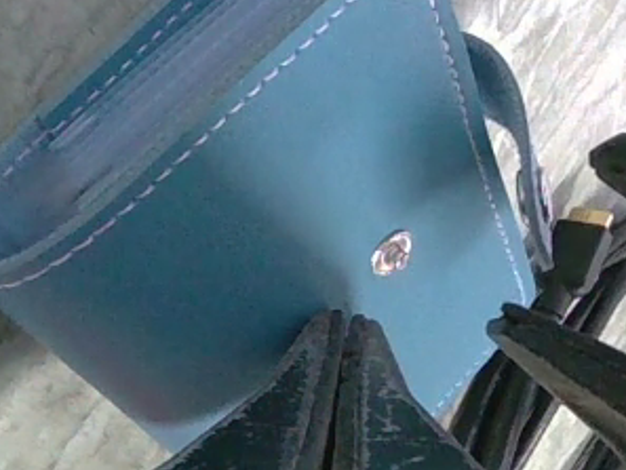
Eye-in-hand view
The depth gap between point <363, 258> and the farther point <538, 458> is 0.18 metres.
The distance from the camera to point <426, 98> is 0.14 metres.
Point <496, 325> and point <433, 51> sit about 0.04 metres from each other.
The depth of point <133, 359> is 0.12 metres.
